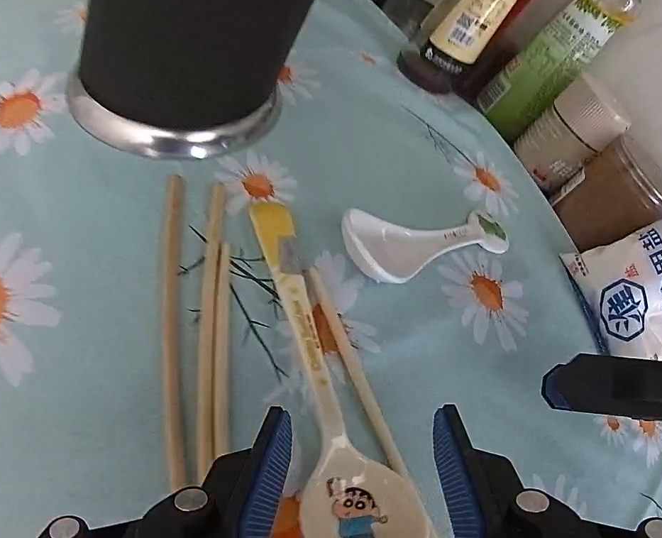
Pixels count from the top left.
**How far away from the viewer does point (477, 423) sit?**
17.9 cm

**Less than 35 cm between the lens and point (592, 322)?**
Yes

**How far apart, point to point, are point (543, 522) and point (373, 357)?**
11.5 cm

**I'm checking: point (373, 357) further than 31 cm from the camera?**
No

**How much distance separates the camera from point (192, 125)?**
19.0 cm

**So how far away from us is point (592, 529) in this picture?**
6.2 cm

